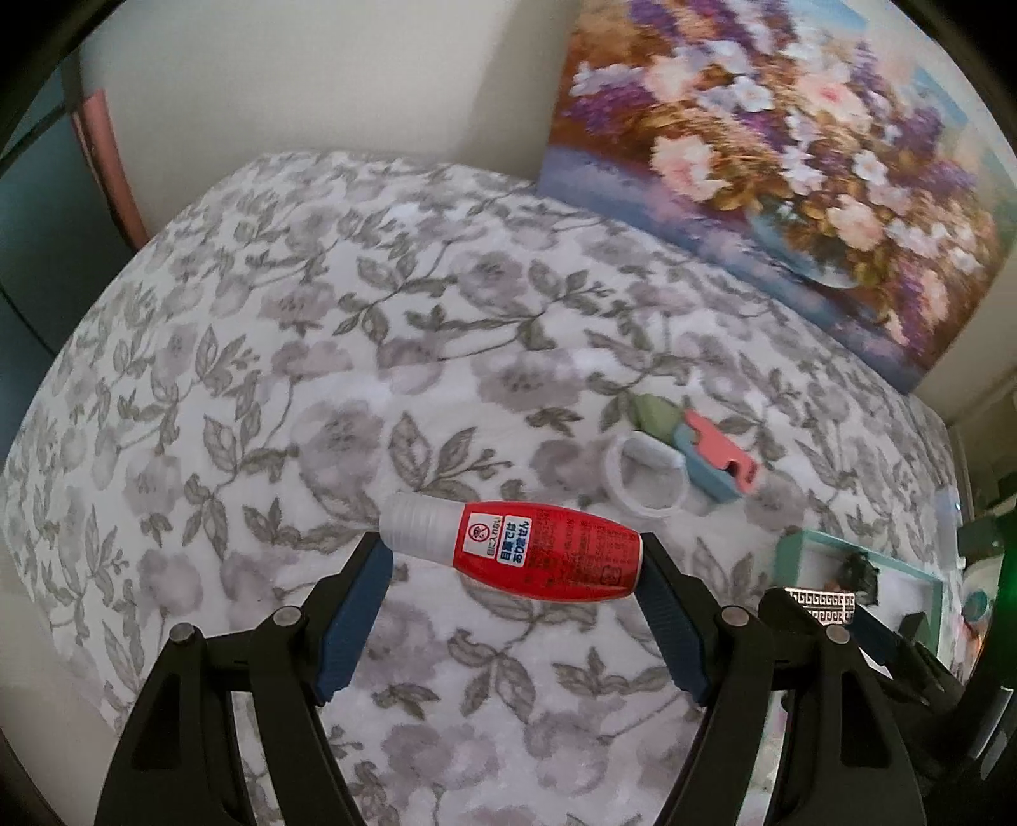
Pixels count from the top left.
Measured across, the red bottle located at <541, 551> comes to 2.4cm.
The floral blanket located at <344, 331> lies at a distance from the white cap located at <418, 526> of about 22.8cm.
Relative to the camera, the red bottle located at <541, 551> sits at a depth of 9.6cm.
